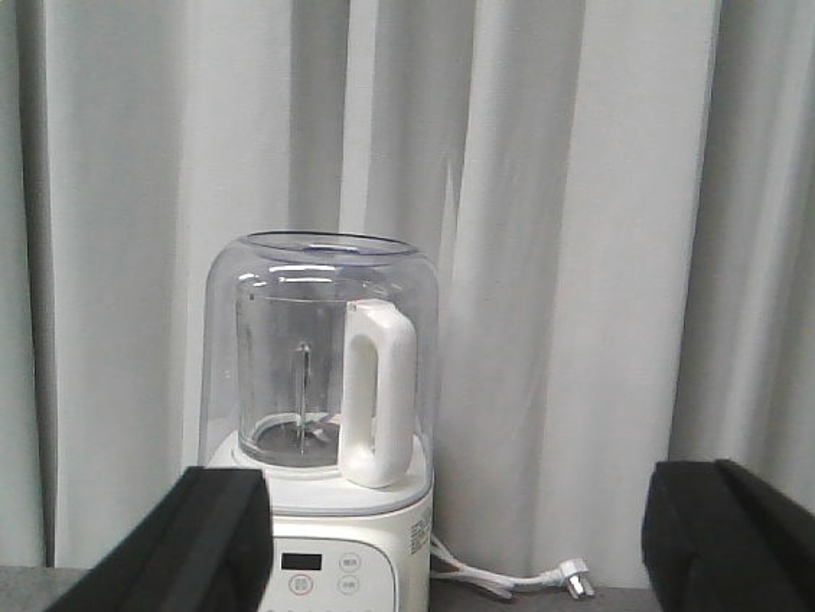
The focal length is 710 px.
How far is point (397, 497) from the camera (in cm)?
57.6
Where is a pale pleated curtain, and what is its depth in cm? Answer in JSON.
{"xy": [605, 215], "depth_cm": 72.3}
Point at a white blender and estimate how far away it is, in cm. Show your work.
Location: (326, 477)
Opposite edges: (200, 458), (432, 467)
Apparent span = sqrt((432 - 200)^2 + (467 - 458)^2) = 232 px
Actual span ≈ 20.0 cm
Depth = focal length * actual span / apparent span = 710 * 20.0 / 232 = 61.2 cm
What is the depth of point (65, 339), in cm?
68.7
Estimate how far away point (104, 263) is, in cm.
68.3
